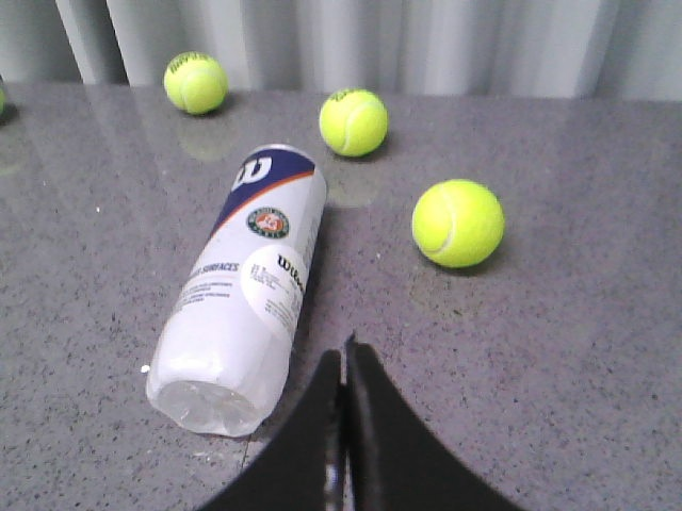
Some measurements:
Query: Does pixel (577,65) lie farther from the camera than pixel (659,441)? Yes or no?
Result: Yes.
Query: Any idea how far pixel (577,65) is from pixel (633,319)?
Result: Roughly 37.0 centimetres.
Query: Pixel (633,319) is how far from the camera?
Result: 36.5 centimetres.
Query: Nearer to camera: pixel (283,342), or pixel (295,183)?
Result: Pretty sure it's pixel (283,342).
